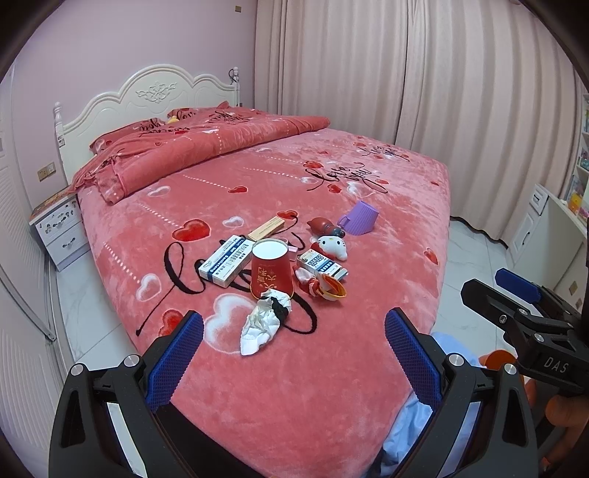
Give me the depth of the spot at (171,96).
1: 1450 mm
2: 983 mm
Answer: 1
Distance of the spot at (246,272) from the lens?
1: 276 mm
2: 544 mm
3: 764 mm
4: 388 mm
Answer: 4
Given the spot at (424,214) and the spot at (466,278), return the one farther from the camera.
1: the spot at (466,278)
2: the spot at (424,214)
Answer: 1
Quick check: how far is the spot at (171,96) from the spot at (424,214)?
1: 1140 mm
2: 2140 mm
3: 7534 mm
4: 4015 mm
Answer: 2
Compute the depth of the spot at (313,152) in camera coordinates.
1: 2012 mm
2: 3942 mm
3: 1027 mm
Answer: 3
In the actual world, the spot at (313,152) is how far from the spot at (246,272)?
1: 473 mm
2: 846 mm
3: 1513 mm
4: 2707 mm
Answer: 2
